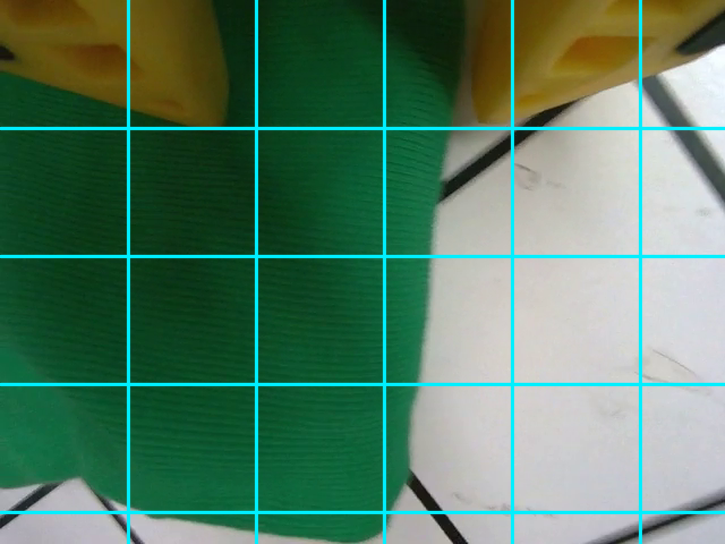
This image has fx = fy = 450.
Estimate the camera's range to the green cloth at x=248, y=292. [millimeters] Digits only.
92
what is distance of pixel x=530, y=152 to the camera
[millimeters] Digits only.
100
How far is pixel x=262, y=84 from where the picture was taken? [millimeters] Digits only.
93
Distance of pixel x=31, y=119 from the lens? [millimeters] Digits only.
102
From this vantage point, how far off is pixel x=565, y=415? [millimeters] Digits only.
111
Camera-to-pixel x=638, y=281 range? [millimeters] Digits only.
101
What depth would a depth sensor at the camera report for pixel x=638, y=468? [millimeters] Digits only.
110
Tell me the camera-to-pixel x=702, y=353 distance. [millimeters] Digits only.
101
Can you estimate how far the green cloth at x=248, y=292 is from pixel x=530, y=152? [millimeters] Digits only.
69
